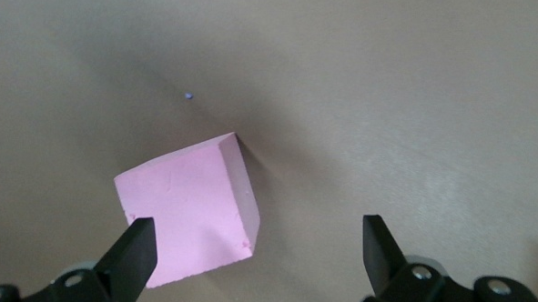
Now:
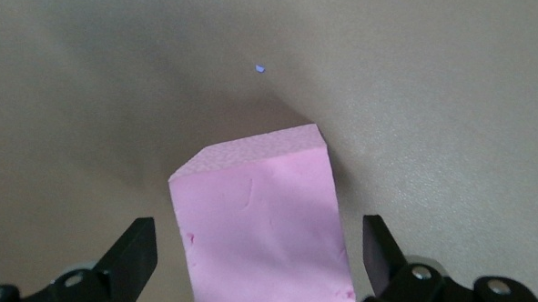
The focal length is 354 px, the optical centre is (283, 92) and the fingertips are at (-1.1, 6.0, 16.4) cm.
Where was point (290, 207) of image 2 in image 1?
[198, 188]
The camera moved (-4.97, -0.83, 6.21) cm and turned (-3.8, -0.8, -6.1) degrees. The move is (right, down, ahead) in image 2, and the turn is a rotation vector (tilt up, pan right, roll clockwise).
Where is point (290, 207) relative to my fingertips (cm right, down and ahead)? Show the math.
Match in image 1: (198, 188)
Lens distortion: small
With the camera's turn undone = (198, 188) rotated by (3.8, 0.8, 6.1) degrees = (196, 154)
Shift in x = 196 - 290 = -94 px
Pixels from centre = 196 - 283 = -87 px
Depth = (focal length * move right - pixels from centre * move ahead) / shift = (354 * (-4.97) - (-87) * 6.21) / (-94) = (-1759.38 - (-540.27)) / (-94) = -1219.11 / (-94) = 13.0 cm
Right of the camera = (x - centre x) * depth / focal length = (290 - 283) * 13.0 / 354 = 0.3 cm
Down from the camera = (y - centre y) * depth / focal length = (207 - 92) * 13.0 / 354 = 4.2 cm
Offset = (right, down, depth) - fingertips = (0.3, 4.2, 13.0) - (-1.1, 6.0, 16.4) = (1.4, -1.8, -3.4) cm
If I closed now, would that point be between the fingertips? no
